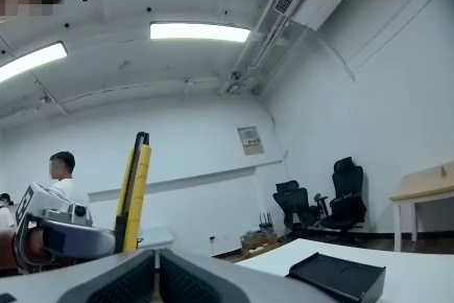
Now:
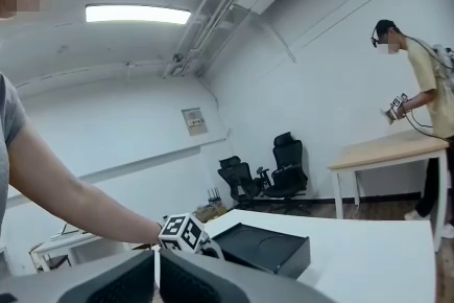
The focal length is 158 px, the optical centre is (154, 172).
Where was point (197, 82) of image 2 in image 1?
[254, 100]
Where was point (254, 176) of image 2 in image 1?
[310, 203]
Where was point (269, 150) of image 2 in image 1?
[329, 176]
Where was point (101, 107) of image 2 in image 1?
[158, 121]
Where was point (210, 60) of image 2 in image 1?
[267, 77]
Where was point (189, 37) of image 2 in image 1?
[247, 54]
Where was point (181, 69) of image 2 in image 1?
[237, 87]
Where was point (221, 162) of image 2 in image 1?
[278, 186]
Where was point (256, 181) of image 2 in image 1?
[312, 209]
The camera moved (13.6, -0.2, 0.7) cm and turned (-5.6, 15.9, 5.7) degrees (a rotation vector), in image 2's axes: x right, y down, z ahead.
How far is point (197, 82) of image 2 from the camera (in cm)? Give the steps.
Same point in image 1: (254, 100)
Lens distortion: too large to triangulate
Depth by eye ≈ 297.3 cm
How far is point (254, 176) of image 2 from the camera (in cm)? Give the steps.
Same point in image 1: (310, 203)
Lens distortion: too large to triangulate
Depth by eye ≈ 265.8 cm
